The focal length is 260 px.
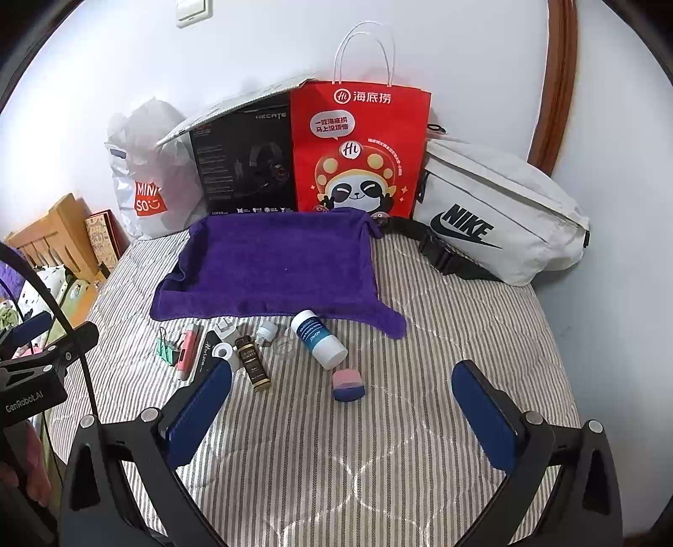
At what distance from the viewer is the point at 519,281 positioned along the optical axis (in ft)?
1.307

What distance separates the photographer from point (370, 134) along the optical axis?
0.381 m

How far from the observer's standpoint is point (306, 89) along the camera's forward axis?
1.053 ft

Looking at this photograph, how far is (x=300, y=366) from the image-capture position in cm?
31.2

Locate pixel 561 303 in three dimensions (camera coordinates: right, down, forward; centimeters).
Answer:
(50.8, 3.9, 43.9)

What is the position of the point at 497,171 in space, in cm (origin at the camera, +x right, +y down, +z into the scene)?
(25.3, -18.8, 33.6)

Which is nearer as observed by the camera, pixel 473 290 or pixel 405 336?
pixel 405 336

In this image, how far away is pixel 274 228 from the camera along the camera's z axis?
47.6 cm

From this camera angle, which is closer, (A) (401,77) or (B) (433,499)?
(B) (433,499)

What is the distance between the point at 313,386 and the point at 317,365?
0.029 m

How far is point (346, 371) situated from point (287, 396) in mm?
76

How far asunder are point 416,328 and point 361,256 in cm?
14.3

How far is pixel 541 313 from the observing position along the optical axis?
369mm

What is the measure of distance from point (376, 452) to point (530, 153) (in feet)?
2.276

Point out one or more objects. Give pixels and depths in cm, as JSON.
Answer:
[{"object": "white Nike bag", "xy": [496, 215], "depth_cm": 36.0}, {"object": "red panda bag", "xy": [358, 152], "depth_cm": 40.4}, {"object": "pink-blue eraser", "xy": [348, 385], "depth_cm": 27.7}, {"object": "blue-white bottle", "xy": [320, 339], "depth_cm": 30.2}, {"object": "dark small bottle", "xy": [251, 358], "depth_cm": 30.6}, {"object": "purple towel", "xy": [274, 265], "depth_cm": 42.3}]

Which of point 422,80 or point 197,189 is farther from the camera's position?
point 197,189

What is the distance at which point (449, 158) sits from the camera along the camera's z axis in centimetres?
37.4

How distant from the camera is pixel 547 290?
1.576ft
